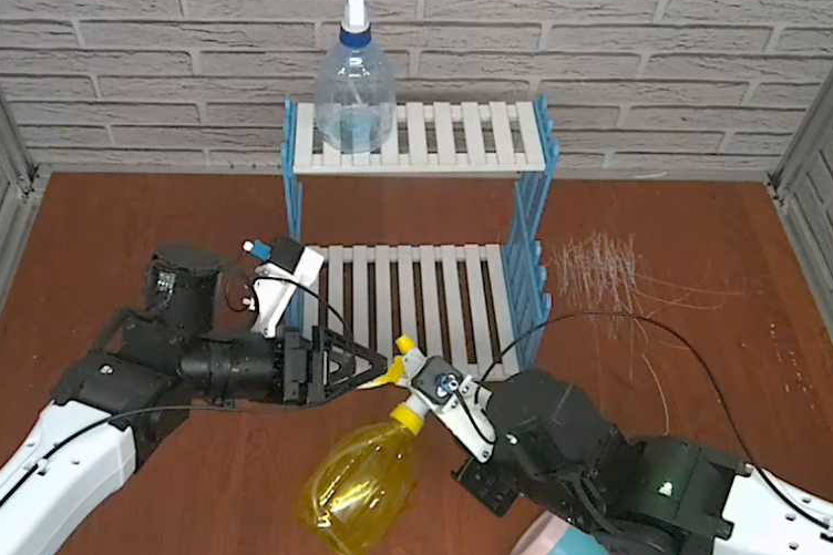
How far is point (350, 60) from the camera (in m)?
0.80
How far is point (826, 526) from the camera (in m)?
0.49
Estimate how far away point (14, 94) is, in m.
1.16
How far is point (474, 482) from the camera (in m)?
0.67
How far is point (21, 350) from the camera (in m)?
1.03
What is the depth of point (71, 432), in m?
0.54
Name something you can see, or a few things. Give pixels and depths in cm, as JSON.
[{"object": "clear spray bottle blue cap", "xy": [355, 94], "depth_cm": 88.8}, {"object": "pile of thin dry straws", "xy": [618, 297], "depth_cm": 109.4}]
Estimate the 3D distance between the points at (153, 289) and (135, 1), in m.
0.58
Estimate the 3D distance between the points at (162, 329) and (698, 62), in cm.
86.2
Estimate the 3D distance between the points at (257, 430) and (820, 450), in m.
0.67
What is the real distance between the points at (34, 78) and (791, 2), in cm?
102.8
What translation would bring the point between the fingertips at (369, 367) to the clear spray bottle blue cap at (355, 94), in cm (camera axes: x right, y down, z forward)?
-1.5, -28.0, 15.0
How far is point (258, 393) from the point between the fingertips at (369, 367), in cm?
11.3
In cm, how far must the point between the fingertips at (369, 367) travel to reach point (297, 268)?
11.5
